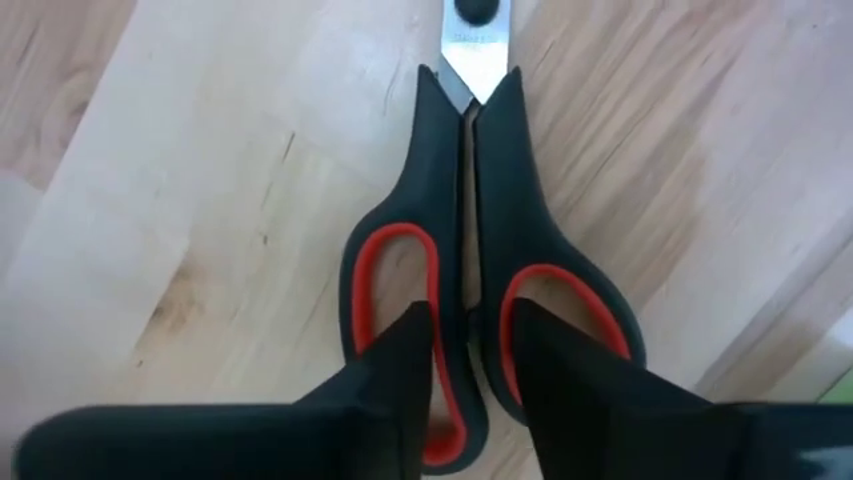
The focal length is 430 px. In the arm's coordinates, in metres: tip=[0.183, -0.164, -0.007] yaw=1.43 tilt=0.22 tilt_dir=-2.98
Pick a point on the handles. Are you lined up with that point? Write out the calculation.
Handles: pixel (448, 254)
Where the gripper would land: (470, 318)
Offset right in the picture ~ -0.005 m
Offset up in the picture ~ 0.016 m
Picture right, in the arm's axes = (cos(yaw), sin(yaw)) = (cos(1.43), sin(1.43)) = (0.140, 0.990)
Picture up, in the arm's axes = (-sin(yaw), cos(yaw)) = (-0.990, 0.140)
Move = offset right * picture right + offset up * picture up = -0.005 * (0.140, 0.990) + 0.016 * (-0.990, 0.140) = (-0.017, -0.003) m
Goal = tip + move = (0.183, -0.164) + (-0.017, -0.003) = (0.166, -0.167) m
Length of the move = sqrt((-0.017)**2 + (-0.003)**2) = 0.017 m
Lined up (within 0.02 m)? 0.017 < 0.02, so yes
